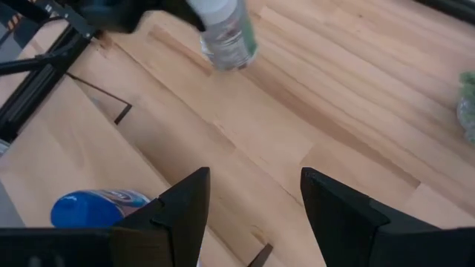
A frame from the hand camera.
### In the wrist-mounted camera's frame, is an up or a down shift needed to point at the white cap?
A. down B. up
B

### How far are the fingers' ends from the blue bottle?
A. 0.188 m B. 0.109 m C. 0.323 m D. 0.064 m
A

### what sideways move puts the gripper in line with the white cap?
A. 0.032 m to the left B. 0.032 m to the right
A

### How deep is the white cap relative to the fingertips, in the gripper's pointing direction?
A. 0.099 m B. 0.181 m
B

